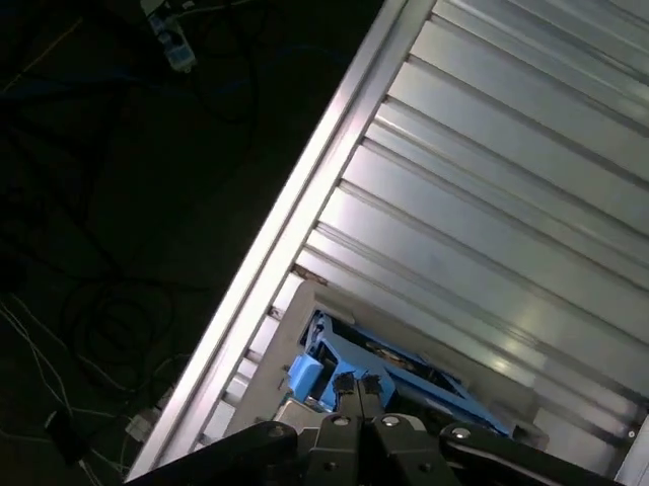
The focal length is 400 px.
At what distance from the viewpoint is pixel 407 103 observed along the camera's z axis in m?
0.331

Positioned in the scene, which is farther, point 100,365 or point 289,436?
point 100,365

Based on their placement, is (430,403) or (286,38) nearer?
(430,403)

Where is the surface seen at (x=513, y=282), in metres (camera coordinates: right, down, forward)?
(0.156, 0.029, 0.328)

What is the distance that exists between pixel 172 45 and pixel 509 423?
1236 mm

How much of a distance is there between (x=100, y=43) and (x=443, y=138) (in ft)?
3.949

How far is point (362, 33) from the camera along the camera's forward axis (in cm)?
116.6

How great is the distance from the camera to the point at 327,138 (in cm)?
32.9

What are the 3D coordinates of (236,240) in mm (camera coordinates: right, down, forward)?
(-249, -21, 1145)

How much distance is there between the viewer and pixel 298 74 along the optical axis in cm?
115.8

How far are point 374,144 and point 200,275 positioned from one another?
918mm

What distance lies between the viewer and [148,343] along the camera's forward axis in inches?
45.06

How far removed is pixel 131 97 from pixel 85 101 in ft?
0.425

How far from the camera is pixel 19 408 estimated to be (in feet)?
3.791

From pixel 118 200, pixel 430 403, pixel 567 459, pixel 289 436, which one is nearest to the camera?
pixel 289 436

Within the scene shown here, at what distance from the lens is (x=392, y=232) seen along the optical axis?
32.9 cm

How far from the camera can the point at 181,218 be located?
45.05 inches

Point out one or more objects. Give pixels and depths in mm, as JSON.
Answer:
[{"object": "grey holder", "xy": [279, 345], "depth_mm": 321}, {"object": "dark floor", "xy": [102, 203], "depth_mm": 1140}]
